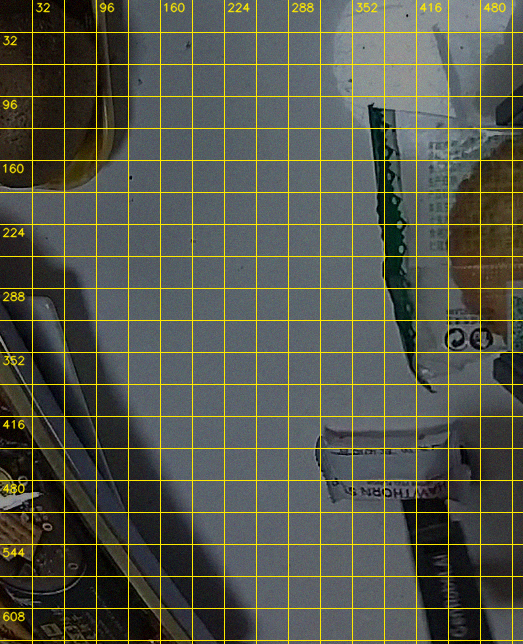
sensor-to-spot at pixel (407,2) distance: 20.1 cm
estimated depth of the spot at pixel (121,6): 23.2 cm
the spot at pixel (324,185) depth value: 24.3 cm
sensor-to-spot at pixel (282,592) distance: 37.8 cm
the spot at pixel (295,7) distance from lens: 21.3 cm
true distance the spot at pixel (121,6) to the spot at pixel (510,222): 17.3 cm
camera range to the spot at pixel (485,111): 21.1 cm
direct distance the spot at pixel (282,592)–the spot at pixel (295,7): 30.2 cm
